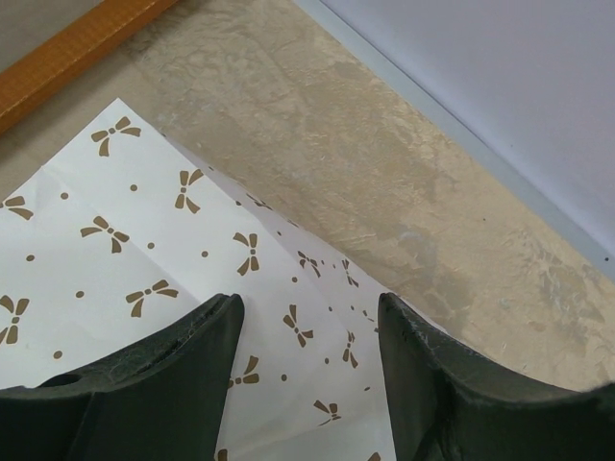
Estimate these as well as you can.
Comparing the bag at (x=107, y=258) with point (x=569, y=131), the nearer to the camera is the bag at (x=107, y=258).
Of point (x=263, y=273) and point (x=495, y=103), the more remote from the camera is point (x=495, y=103).
Looking at point (x=404, y=232) and point (x=158, y=191), the camera sits closer to point (x=158, y=191).
By my estimate, point (x=141, y=103) is 24.6 centimeters from the camera.
From where the picture was taken, point (x=184, y=91) is about 25.2 centimeters away.
